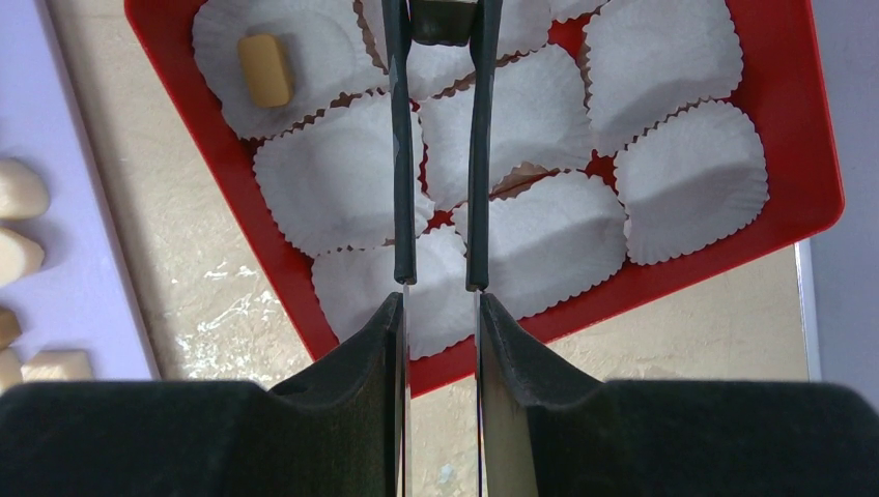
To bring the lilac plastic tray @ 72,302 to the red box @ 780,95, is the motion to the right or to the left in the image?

Right

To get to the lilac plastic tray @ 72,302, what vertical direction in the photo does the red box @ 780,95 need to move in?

Down

